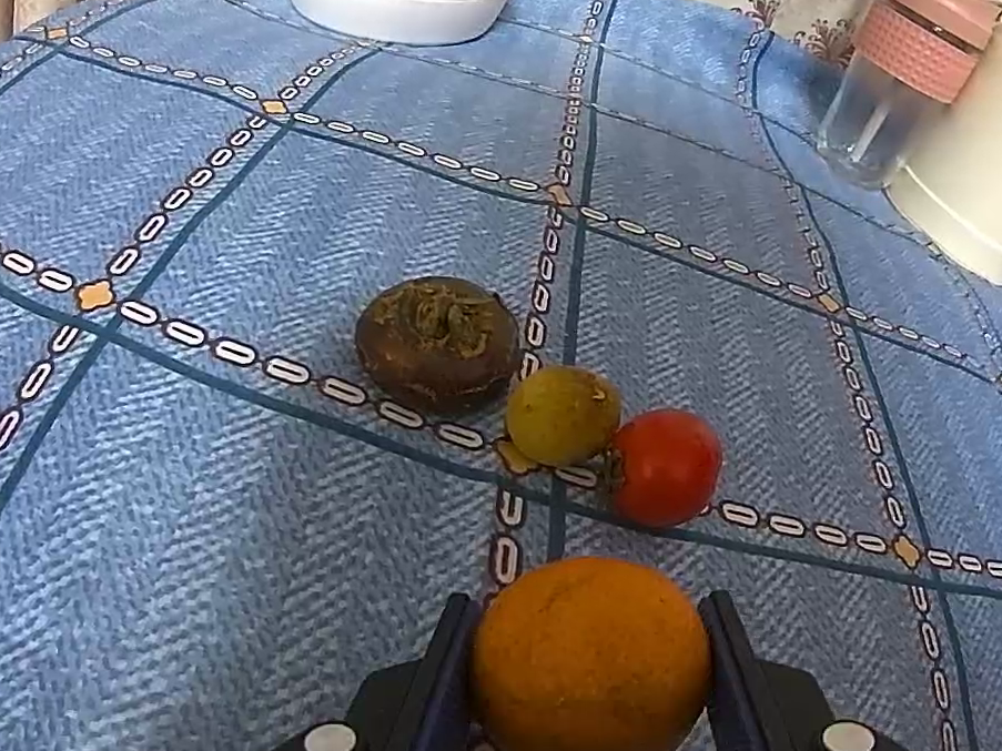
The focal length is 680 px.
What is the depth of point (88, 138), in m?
0.18
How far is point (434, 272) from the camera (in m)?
0.21
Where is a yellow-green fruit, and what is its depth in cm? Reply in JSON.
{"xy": [562, 417], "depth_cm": 15.9}
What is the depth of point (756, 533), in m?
0.18
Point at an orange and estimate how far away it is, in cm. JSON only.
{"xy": [593, 672], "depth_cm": 9.3}
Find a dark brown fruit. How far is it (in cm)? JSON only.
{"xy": [438, 342], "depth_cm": 16.1}
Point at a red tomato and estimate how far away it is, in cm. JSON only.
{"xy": [666, 457], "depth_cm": 15.6}
